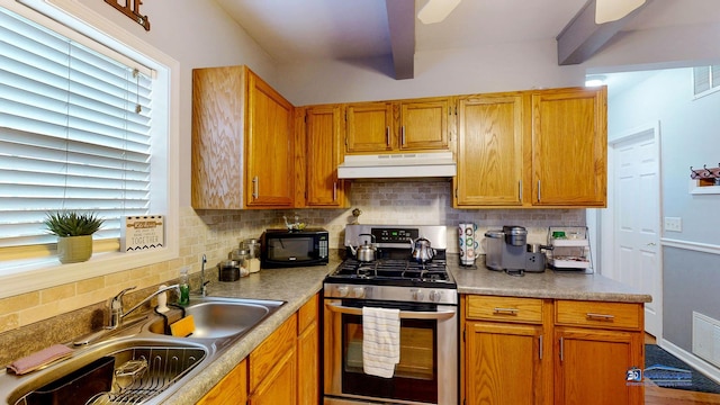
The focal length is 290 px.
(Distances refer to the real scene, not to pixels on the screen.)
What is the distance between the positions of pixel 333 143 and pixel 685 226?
3.15 meters

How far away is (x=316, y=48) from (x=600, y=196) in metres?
2.36

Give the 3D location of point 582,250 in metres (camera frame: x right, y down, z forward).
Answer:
(1.55, 0.33, 2.02)

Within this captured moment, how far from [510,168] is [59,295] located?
2.42m

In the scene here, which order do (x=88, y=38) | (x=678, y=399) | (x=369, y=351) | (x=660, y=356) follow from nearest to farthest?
1. (x=88, y=38)
2. (x=369, y=351)
3. (x=678, y=399)
4. (x=660, y=356)

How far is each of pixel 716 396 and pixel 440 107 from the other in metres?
2.85

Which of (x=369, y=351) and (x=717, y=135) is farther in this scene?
(x=717, y=135)

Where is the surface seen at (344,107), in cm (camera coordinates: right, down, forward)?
(-12, -75, 229)

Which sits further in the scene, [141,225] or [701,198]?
[701,198]

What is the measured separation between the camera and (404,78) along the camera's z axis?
244 cm

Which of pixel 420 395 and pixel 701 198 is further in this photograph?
pixel 701 198

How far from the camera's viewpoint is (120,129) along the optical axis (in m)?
1.35

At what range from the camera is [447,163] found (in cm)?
195

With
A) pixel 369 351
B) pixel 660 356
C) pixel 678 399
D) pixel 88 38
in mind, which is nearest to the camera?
pixel 88 38

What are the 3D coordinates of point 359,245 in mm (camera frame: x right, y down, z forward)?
(-5, 356, 2389)

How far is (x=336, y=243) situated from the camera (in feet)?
8.61

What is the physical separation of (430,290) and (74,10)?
201 cm

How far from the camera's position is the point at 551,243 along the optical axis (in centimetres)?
207

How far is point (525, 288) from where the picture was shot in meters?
1.65

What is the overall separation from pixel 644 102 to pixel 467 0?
8.67 feet

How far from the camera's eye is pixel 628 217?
10.9ft

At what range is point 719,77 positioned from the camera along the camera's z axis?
228 centimetres

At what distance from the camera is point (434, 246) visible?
2307 mm
